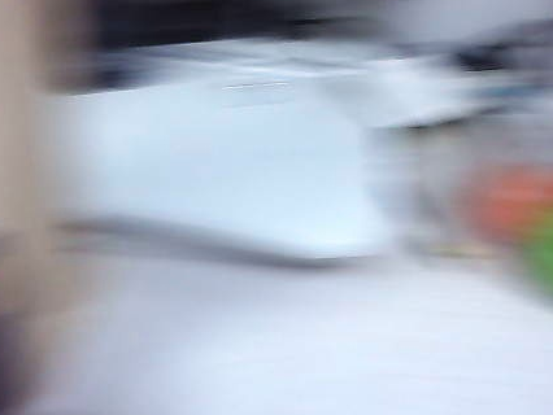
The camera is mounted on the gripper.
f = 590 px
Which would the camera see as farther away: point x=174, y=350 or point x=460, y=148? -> point x=460, y=148
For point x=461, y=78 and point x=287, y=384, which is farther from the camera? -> point x=461, y=78
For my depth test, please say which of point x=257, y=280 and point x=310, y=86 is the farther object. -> point x=310, y=86
